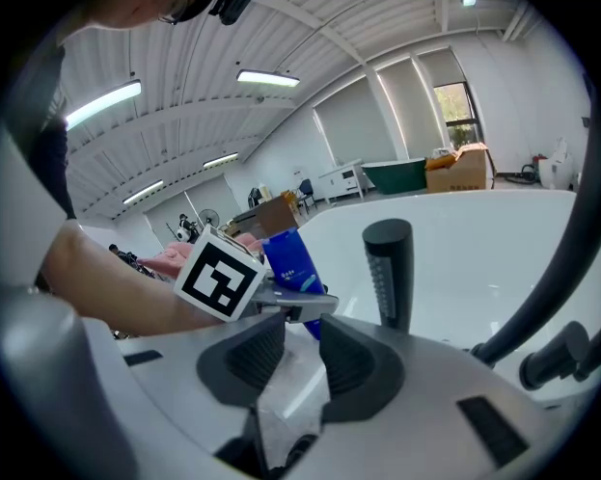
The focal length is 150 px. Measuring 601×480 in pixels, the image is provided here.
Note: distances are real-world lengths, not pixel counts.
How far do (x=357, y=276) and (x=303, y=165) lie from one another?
4064 mm

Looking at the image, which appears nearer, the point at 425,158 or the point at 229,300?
the point at 229,300

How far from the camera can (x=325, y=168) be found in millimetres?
3729

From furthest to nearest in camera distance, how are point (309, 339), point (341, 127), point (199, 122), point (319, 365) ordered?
point (341, 127)
point (199, 122)
point (309, 339)
point (319, 365)

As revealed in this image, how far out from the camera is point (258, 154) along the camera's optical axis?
4.932 metres

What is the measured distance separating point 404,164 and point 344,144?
171.8 centimetres

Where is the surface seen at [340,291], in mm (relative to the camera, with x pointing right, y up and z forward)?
(243, -319, 847)

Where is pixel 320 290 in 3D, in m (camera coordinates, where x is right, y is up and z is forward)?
(0.029, -0.074, 0.203)

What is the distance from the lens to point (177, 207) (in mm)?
4264

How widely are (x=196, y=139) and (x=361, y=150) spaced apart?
3993mm

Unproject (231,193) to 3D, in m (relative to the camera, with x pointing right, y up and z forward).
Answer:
(-2.798, 1.884, 5.414)

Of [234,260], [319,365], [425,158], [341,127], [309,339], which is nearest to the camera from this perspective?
[234,260]

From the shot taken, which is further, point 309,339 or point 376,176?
point 376,176

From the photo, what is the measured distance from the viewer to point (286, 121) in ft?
11.638

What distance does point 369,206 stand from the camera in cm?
72.4

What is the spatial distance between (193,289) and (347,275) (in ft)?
2.937

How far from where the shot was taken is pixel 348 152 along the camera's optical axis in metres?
3.197

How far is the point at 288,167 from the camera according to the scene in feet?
14.517

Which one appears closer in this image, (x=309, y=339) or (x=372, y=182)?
(x=309, y=339)

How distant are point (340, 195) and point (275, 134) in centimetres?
293.0

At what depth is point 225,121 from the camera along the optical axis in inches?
104.49

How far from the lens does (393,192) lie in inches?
95.86

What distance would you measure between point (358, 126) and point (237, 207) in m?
4.987
